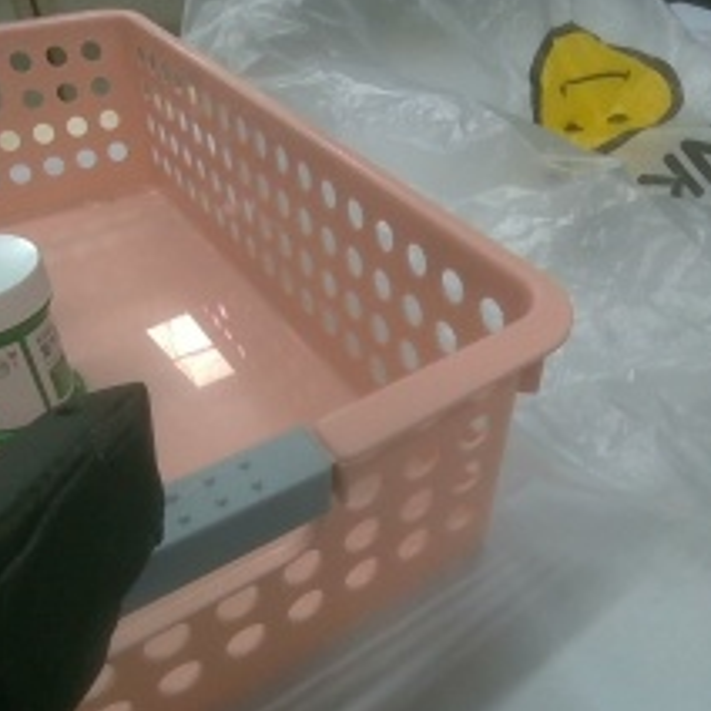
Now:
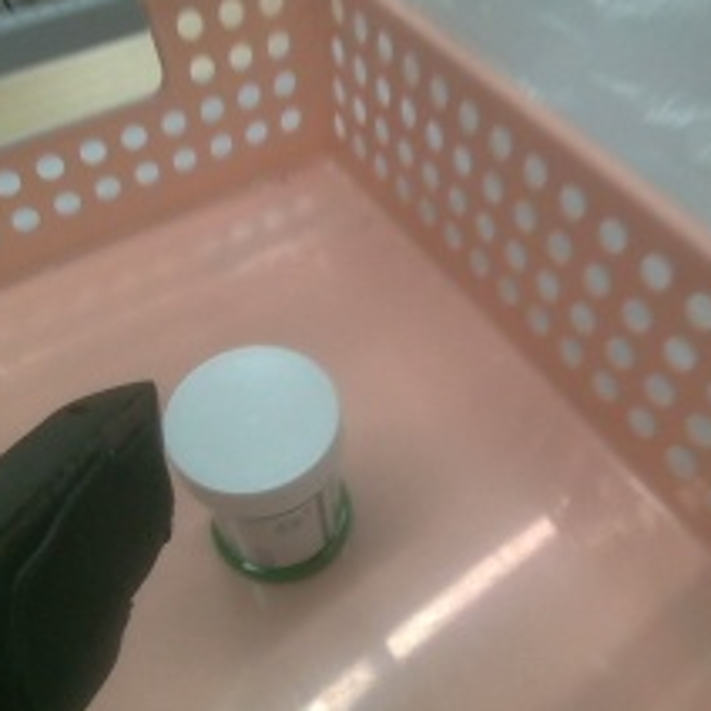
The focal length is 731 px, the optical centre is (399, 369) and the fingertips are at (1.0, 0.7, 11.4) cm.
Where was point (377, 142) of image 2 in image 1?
[185, 166]
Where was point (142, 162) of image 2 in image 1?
out of view
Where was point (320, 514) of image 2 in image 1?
[33, 368]
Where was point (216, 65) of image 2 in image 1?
[46, 98]
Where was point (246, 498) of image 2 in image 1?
out of view
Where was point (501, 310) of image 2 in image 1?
[265, 280]
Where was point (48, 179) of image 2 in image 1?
out of view
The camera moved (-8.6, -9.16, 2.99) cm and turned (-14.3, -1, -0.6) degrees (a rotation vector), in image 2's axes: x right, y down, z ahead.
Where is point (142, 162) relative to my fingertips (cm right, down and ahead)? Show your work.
Match in image 1: out of view, so can't triangulate
Estimated depth ~ 26.3 cm
Right of the camera = (x - centre x) * depth / focal length = (142 - 399) * 26.3 / 731 = -9.2 cm
Down from the camera = (y - centre y) * depth / focal length = (162 - 369) * 26.3 / 731 = -7.4 cm
From the fingertips = (right, down, depth) - fingertips = (-9.2, -7.4, 26.3) - (1.0, 0.7, 11.4) = (-10.2, -8.1, 14.9) cm
If I closed now, would that point be between the fingertips? no
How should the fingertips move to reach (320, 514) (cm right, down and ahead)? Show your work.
Match in image 1: (33, 368)
Lens distortion: small
Corrected for the turn = (33, 368) rotated by (14.3, 1, 0.6) degrees = (38, 178)
Shift in y = 178 - 514 = -336 px
Pixels from centre = 178 - 369 = -191 px
Depth = (focal length * move down - pixels from centre * move ahead) / shift = (731 * (-9.16) - (-191) * 2.99) / (-336) = (-6695.96 - (-571.09)) / (-336) = -6124.87 / (-336) = 18.2 cm
Right of the camera = (x - centre x) * depth / focal length = (320 - 399) * 18.2 / 731 = -2.0 cm
Down from the camera = (y - centre y) * depth / focal length = (514 - 369) * 18.2 / 731 = 3.6 cm
From the fingertips = (right, down, depth) - fingertips = (-2.0, 3.6, 18.2) - (1.0, 0.7, 11.4) = (-3.0, 2.9, 6.8) cm
If I closed now, would that point be between the fingertips? no
